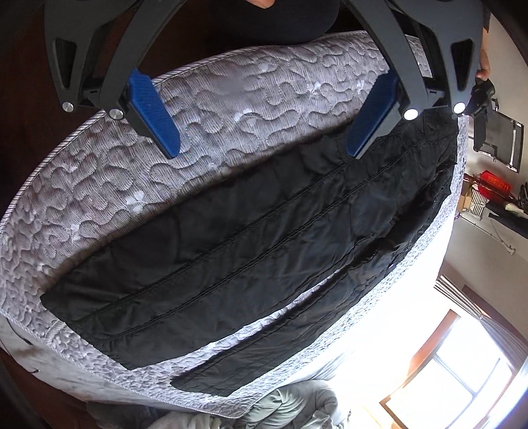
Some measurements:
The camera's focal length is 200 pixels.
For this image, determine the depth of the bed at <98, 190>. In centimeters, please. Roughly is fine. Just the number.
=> 14
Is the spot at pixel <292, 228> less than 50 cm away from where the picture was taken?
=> yes
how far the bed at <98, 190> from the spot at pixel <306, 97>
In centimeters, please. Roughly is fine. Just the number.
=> 23
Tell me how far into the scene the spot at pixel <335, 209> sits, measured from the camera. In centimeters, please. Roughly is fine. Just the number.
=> 26
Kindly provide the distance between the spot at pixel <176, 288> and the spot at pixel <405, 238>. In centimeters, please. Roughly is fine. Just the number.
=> 42
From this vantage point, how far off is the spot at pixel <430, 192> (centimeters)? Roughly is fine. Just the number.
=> 37
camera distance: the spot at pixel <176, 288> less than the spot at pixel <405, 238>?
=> yes
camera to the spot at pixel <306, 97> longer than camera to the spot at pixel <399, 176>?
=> no
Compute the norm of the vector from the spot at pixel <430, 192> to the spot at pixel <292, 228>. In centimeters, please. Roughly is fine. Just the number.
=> 41
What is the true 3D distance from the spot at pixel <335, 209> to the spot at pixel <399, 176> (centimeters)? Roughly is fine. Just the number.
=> 16
